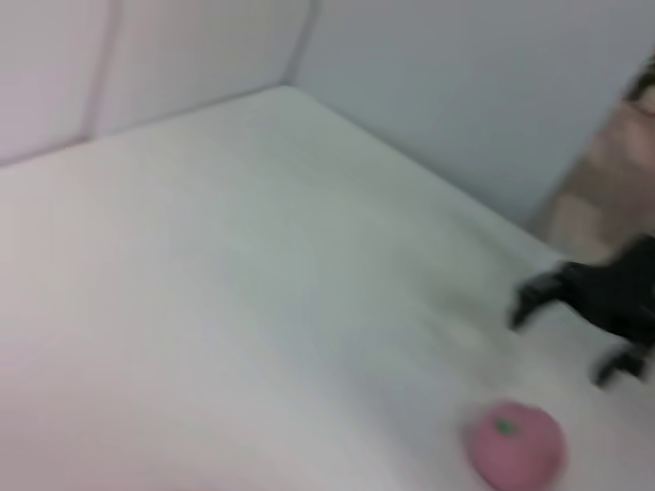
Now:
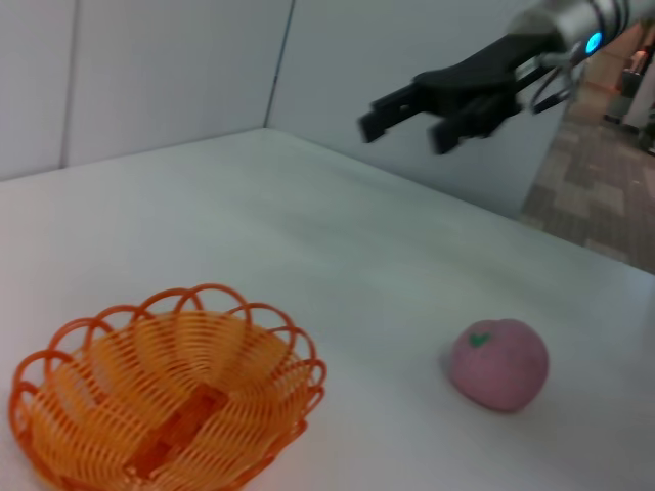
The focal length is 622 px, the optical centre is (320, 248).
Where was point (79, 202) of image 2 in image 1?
[108, 192]
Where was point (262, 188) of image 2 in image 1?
[289, 175]
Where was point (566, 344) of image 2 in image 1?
[569, 401]
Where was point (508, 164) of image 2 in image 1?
[533, 168]
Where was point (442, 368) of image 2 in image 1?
[458, 435]
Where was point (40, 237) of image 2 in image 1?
[71, 246]
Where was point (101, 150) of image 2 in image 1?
[129, 119]
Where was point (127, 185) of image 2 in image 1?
[155, 168]
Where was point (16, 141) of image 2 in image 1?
[46, 119]
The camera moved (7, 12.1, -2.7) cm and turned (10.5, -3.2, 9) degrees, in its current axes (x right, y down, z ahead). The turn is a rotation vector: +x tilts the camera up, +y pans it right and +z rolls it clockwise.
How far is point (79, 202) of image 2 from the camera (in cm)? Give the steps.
Same point in image 1: (108, 192)
Lens distortion: small
Corrected for the turn = (108, 192) rotated by (-10.5, 3.2, -9) degrees = (148, 337)
Disparity in y = 337 − 202 = 135 px
Pixels from centre = 337 − 248 = 89 px
Depth = (focal length × move down − pixels from centre × move ahead) ÷ disparity = (622 × 12.1 − 89 × (-2.7)) ÷ 135 = (7526.2 − (-240.3)) ÷ 135 = 7766.5 ÷ 135 = 57.5 cm
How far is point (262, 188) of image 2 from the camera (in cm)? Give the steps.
Same point in image 1: (289, 175)
Lens distortion: small
Corrected for the turn = (289, 175) rotated by (-10.5, 3.2, -9) degrees = (322, 292)
Disparity in y = 292 − 188 = 104 px
Pixels from centre = 292 − 248 = 44 px
Depth = (focal length × move down − pixels from centre × move ahead) ÷ disparity = (622 × 12.1 − 44 × (-2.7)) ÷ 104 = (7526.2 − (-118.8)) ÷ 104 = 7645 ÷ 104 = 73.5 cm
